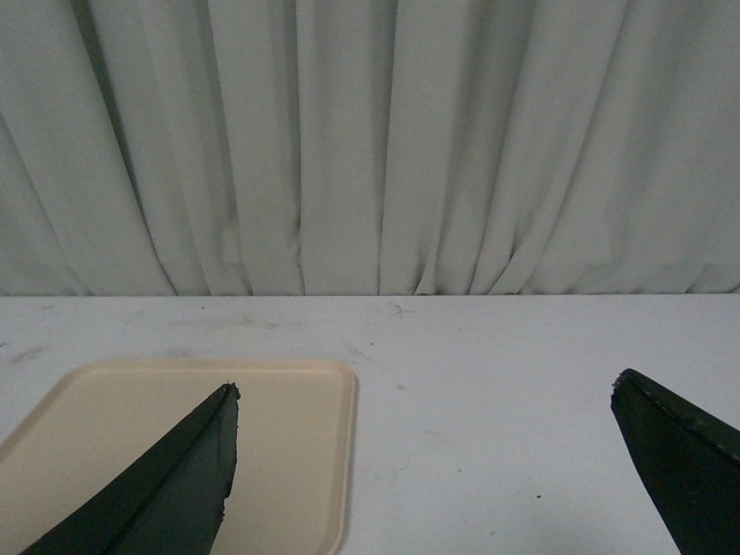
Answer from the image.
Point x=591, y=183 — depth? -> 52 cm
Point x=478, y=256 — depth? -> 58 cm
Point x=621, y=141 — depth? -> 49 cm
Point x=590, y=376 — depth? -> 49 cm
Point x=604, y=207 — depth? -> 54 cm
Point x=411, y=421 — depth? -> 44 cm
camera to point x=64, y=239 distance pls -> 55 cm
